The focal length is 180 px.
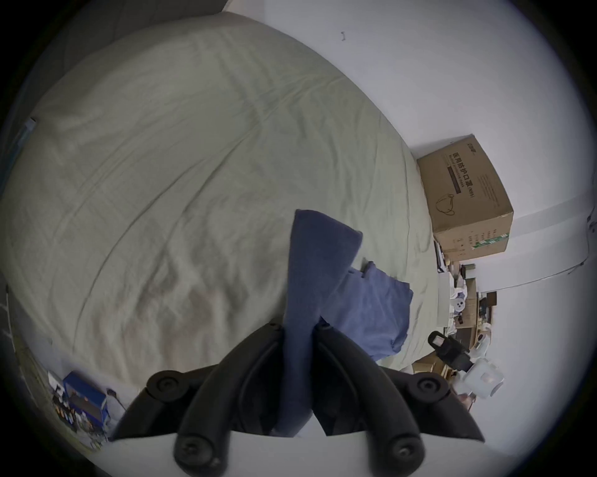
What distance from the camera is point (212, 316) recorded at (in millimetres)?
153

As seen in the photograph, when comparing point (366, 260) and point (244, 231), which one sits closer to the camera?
point (244, 231)

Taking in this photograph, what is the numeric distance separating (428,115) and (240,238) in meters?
1.197

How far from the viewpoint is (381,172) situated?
457 millimetres

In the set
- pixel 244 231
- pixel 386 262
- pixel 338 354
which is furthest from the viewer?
pixel 386 262

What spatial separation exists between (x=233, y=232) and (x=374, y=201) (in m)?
0.331

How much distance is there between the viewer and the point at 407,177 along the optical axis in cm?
65.0

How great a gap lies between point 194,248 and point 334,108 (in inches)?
19.28

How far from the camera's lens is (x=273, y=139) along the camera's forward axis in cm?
24.5

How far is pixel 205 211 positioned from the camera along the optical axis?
0.170 metres

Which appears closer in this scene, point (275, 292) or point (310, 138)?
point (275, 292)

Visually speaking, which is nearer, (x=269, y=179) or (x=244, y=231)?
(x=244, y=231)

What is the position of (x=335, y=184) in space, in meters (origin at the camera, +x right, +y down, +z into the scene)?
(0.068, -0.101, 0.310)

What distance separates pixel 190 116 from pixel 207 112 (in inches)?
1.11

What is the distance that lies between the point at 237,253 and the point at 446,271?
1.087 m

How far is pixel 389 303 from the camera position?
13.13 inches

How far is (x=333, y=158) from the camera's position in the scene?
32.5cm

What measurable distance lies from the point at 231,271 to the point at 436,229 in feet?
3.221

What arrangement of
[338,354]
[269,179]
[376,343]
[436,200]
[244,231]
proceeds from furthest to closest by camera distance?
[436,200] → [376,343] → [269,179] → [244,231] → [338,354]

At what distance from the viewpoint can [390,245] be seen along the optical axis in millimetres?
394

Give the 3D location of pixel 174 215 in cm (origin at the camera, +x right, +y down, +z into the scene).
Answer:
(-12.5, -2.4, 15.0)

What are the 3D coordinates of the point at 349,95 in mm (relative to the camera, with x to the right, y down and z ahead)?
(193, -555, 517)

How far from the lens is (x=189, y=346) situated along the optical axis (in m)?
0.131
